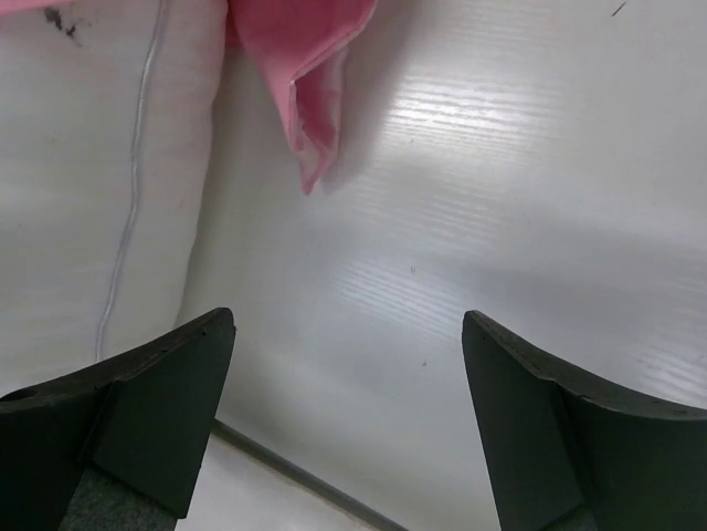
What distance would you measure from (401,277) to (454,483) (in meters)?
0.14

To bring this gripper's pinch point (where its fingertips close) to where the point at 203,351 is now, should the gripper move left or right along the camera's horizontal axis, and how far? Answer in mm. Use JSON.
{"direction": "left", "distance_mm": 39}

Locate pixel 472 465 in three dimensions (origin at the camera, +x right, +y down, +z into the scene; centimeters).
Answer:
(7.0, 13.0, 27.5)

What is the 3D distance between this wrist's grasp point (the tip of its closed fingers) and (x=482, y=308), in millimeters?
124

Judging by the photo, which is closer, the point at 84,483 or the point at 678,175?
the point at 84,483

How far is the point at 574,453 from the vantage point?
70 mm

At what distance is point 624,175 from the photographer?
0.20 metres

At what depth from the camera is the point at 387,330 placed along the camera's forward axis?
28.2 centimetres

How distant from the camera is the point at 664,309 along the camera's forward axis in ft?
0.68

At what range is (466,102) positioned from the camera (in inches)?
8.88

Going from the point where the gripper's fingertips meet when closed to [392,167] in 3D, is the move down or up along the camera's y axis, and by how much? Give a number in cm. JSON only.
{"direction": "up", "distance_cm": 7.4}

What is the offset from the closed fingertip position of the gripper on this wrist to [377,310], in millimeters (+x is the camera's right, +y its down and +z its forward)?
(15, 12, 132)

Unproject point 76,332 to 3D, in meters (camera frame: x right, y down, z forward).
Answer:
(-0.174, 0.043, 0.260)

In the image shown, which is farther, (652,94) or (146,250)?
(146,250)

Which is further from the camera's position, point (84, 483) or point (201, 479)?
point (201, 479)

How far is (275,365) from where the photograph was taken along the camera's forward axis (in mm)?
336

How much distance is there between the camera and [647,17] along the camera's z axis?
0.18 m

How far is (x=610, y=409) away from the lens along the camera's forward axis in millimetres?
65

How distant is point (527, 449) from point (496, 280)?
159mm

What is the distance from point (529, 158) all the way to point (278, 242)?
0.17m

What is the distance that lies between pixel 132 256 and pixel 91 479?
0.23 meters

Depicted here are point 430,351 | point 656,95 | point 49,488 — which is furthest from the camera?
point 430,351

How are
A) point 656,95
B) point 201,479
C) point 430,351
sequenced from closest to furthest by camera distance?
point 656,95 → point 430,351 → point 201,479

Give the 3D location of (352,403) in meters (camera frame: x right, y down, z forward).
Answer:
(-0.007, 0.101, 0.310)

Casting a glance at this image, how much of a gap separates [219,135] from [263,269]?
0.10 metres

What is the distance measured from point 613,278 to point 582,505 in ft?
0.56

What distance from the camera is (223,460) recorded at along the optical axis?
0.39 meters
